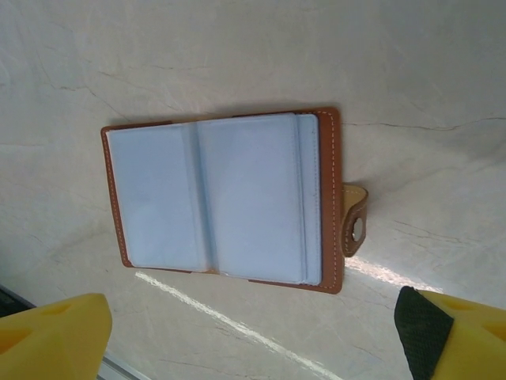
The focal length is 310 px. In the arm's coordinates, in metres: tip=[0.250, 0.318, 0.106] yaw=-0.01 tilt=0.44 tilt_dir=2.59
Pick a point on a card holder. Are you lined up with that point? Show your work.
Card holder: at (225, 202)
Going straight down, the gripper lands at: (311, 221)
Gap right in the picture ≈ -0.050 m
Gap up in the picture ≈ 0.007 m
Picture right, in the arm's axes = (cos(yaw), sin(yaw)) = (cos(-0.01), sin(-0.01)) = (1.000, -0.010)
Picture up, in the arm's axes = (-sin(yaw), cos(yaw)) = (0.010, 1.000)
Move = gap right × picture right + gap up × picture up = -0.050 × (1.000, -0.010) + 0.007 × (0.010, 1.000) = (-0.050, 0.007) m
Goal = tip + move = (0.250, 0.318) + (-0.050, 0.007) = (0.200, 0.325) m
Length of the move = √((-0.050)² + 0.007²) = 0.050 m
Lined up (within 0.02 m)? 0.050 ≥ 0.02, so no
